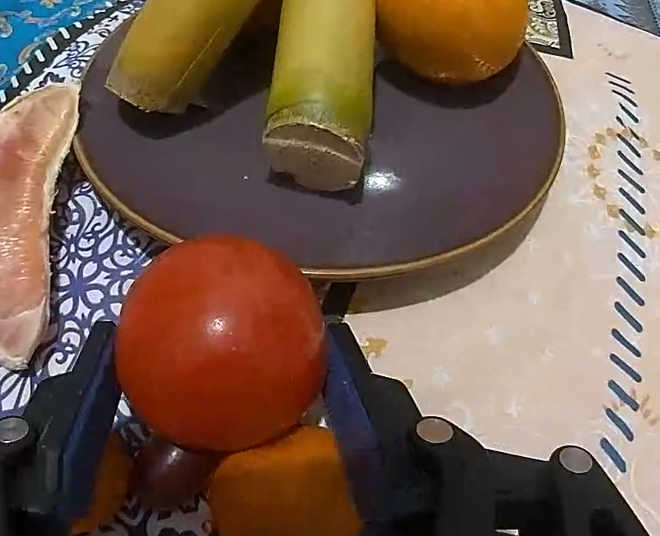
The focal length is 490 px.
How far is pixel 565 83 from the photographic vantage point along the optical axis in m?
0.21

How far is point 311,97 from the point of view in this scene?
0.455 ft

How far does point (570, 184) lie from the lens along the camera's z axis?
17.6cm

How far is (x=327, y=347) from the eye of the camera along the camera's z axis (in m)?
0.11

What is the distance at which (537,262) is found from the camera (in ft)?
0.53

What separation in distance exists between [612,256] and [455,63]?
9.3cm

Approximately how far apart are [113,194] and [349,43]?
0.289 feet

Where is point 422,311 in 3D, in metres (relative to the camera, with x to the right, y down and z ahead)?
(0.028, 0.013, 0.148)

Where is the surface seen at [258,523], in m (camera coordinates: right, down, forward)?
(-0.013, 0.055, 0.096)

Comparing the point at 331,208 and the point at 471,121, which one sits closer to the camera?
the point at 331,208

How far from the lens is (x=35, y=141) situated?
145 mm

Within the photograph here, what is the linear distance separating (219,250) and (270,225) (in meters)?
0.05

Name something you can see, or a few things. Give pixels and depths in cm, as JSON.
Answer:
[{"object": "dark brown plate", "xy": [455, 200], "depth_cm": 15.6}, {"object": "dark fruit", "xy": [171, 475], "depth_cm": 11.0}, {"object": "red tomato", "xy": [219, 339], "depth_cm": 9.3}]

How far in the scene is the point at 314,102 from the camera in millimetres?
138

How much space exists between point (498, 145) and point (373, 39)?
59 mm

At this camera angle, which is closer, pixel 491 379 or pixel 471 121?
pixel 491 379

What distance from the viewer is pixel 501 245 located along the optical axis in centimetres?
16.2

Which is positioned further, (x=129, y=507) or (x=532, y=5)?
(x=532, y=5)
